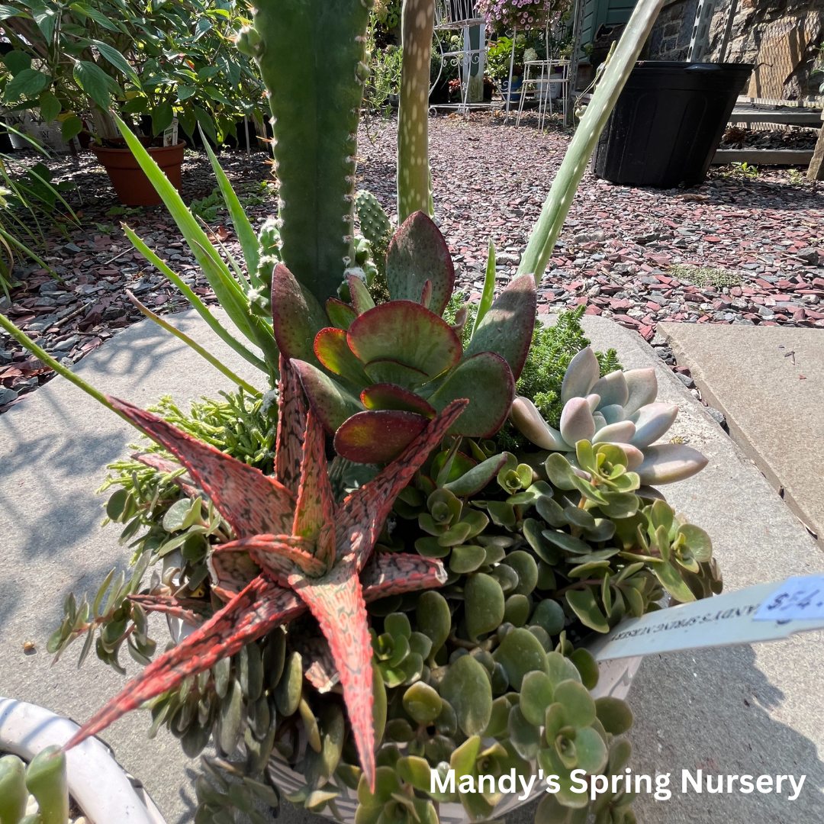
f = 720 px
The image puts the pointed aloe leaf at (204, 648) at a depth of 34.2 centimetres.
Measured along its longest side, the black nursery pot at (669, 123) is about 48.6 centimetres.
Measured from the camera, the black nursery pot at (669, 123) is 192.4 centimetres away.
